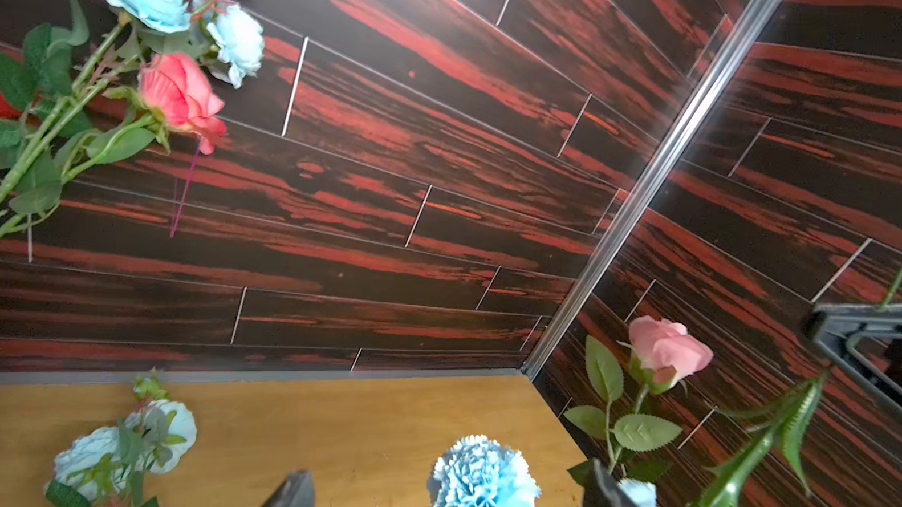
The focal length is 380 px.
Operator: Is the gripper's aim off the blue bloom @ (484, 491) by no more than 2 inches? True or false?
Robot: false
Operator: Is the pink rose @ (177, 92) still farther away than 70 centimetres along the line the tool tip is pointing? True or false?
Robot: false
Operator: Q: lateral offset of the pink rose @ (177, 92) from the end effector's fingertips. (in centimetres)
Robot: left 21.5 centimetres
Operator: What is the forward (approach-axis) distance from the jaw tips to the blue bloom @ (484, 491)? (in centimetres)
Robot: 8.0 centimetres
